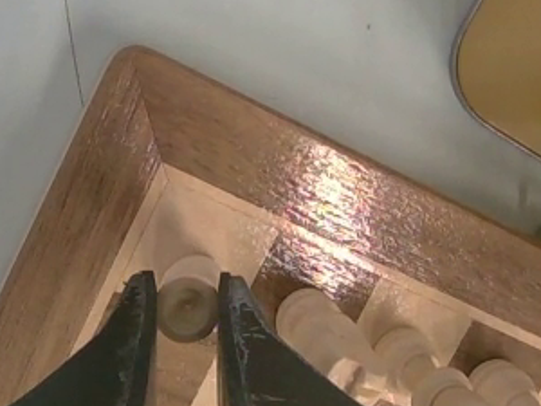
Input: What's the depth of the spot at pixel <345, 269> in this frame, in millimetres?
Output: about 181 millimetres
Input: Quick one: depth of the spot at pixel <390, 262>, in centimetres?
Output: about 18.4 centimetres
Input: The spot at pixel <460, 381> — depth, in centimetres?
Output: about 17.2 centimetres
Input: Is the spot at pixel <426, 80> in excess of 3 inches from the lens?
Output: yes
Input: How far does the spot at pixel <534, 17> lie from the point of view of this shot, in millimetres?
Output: about 172 millimetres
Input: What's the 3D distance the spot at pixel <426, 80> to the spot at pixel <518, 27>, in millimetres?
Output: about 31 millimetres
